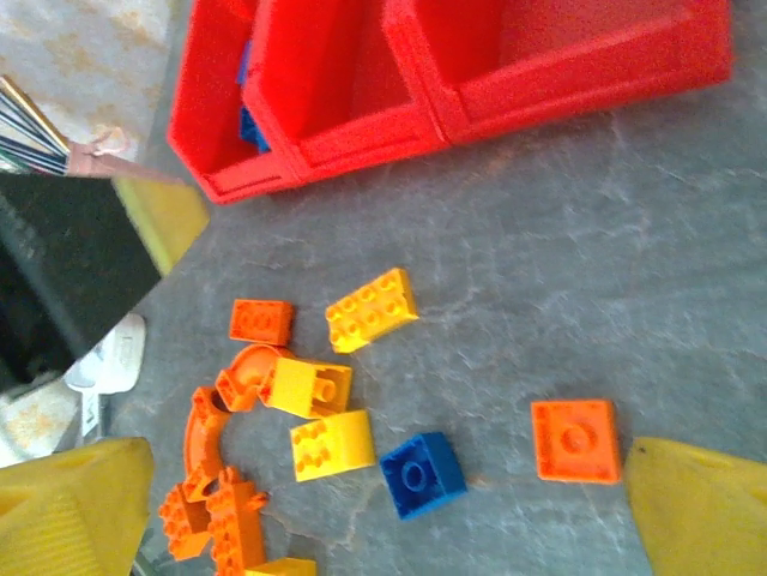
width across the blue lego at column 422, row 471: 3.7 centimeters.
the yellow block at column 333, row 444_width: 3.2 centimeters.
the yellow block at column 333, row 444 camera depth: 27.4 centimeters.
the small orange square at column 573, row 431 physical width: 3.2 centimeters.
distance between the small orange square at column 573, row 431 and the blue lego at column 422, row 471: 7.5 centimeters.
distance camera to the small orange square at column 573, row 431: 19.7 centimeters.
